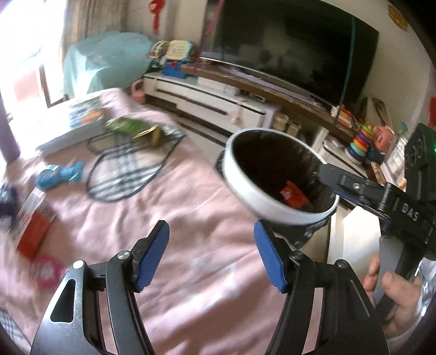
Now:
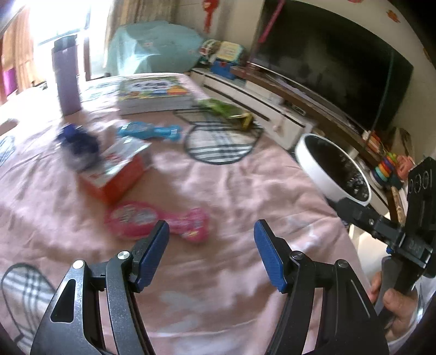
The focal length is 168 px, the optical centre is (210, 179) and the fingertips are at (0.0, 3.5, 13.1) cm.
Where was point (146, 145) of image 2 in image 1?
[42, 199]
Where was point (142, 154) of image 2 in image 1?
[42, 208]
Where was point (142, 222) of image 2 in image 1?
[46, 276]
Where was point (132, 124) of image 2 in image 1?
[44, 171]
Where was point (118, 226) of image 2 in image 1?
[35, 279]
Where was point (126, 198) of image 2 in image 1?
[40, 252]
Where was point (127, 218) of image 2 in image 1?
[38, 272]
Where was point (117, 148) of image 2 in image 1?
[27, 205]
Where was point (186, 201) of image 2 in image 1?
[79, 253]
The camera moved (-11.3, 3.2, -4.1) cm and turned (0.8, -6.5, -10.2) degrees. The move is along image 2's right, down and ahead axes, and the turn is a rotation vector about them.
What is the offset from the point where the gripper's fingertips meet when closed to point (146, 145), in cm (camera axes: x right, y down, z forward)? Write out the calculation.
In image 1: (42, 199)
Lens distortion: too large to triangulate
Depth ≈ 18.4 cm
Right of the camera ≈ -7.4 cm
Down from the camera ≈ -3.9 cm
Offset = (right, down, depth) - fingertips = (-7.4, -3.9, 18.4) - (0.0, 3.5, 13.1) = (-7.4, -7.4, 5.3) cm
Between the fingers? no
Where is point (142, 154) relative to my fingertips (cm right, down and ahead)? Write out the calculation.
In image 1: (42, 208)
Lens distortion: too large to triangulate
Depth ≈ 18.3 cm
Right of the camera ≈ -7.8 cm
Down from the camera ≈ -2.8 cm
Offset = (right, down, depth) - fingertips = (-7.8, -2.8, 18.3) - (0.0, 3.5, 13.1) = (-7.8, -6.3, 5.2) cm
Between the fingers? no
